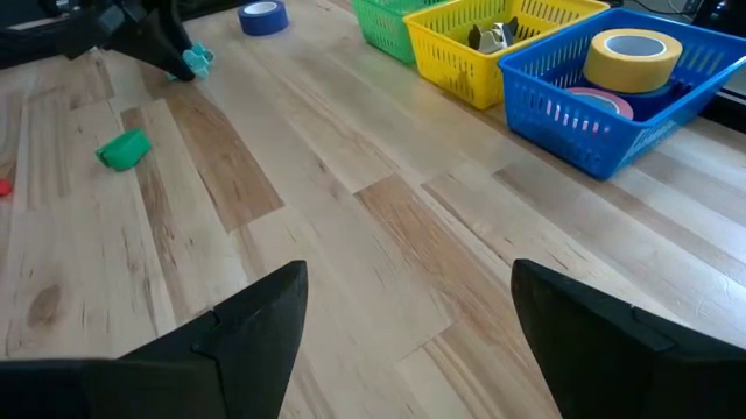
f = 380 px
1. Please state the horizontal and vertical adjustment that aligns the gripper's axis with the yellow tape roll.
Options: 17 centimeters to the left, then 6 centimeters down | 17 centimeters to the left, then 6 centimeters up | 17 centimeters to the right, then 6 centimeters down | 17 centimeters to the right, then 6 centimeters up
17 centimeters to the right, then 6 centimeters up
